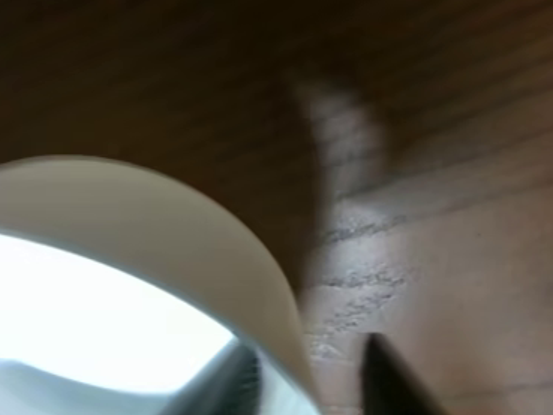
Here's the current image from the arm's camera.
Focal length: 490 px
Q1. distance camera the spot at (537, 264)
Use a full sentence.
A1. From where the picture was taken, the spot at (537, 264) is about 120 millimetres away.

Q2. Check: the spot at (69, 89) nearer than 300 millimetres to camera? (Y/N)
A2. Y

Q3. How far from the spot at (69, 89) is the spot at (17, 155)? Use a full sentence.
A3. A string stretched from the spot at (17, 155) to the spot at (69, 89) would measure 22 millimetres.

Q4. How much distance lies between the spot at (549, 324) and the spot at (318, 238), point to point? Use a full sentence.
A4. The distance of the spot at (549, 324) from the spot at (318, 238) is about 69 millimetres.

Q5. distance from the spot at (537, 264) to the spot at (385, 104)? Use a full sentence.
A5. Measured in 3D, the distance from the spot at (537, 264) to the spot at (385, 104) is 59 millimetres.

